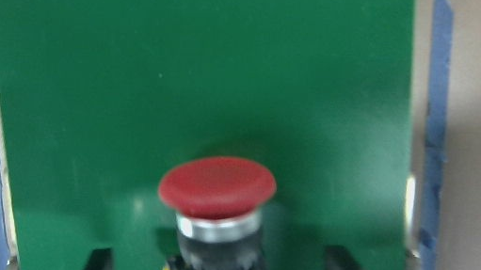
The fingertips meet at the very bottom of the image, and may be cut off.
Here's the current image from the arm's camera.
(1) The red button at (x=216, y=187): lateral and vertical shift needed to align the TCP? Roughly is fine.
Solution: Left by 1 mm, then up by 34 mm.
